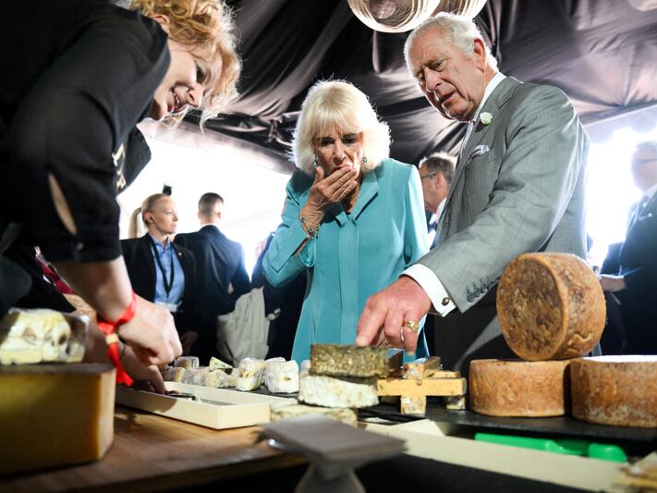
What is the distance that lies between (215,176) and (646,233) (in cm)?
389

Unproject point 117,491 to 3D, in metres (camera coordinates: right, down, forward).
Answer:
(-0.28, 0.33, 0.74)

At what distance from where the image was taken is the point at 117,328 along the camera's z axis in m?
1.02

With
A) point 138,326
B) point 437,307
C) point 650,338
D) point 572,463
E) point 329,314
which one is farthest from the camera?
point 650,338

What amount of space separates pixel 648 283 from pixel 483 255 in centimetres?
275

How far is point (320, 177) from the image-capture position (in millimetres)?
2330

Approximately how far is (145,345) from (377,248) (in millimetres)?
1357

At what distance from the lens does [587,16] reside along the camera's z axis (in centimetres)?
354

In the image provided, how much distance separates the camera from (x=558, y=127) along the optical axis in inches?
60.0

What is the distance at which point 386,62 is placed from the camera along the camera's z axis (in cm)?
423

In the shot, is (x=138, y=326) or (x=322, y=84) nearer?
(x=138, y=326)

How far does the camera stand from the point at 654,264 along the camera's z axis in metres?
3.48

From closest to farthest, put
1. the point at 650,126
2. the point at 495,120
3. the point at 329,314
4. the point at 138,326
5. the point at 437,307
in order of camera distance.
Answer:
1. the point at 138,326
2. the point at 437,307
3. the point at 495,120
4. the point at 329,314
5. the point at 650,126

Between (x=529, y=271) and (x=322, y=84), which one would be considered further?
(x=322, y=84)

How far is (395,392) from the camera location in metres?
1.18

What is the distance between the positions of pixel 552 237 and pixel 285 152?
3.80 metres

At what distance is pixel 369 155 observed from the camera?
2.38 m

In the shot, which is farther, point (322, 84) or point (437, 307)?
point (322, 84)

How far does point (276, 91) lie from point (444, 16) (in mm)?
2653

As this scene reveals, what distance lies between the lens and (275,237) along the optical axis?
2.39 meters

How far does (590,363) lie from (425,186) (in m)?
3.13

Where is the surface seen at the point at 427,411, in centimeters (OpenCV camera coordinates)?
(22, 37, 121)

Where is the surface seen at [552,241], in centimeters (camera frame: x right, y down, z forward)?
(65, -1, 158)
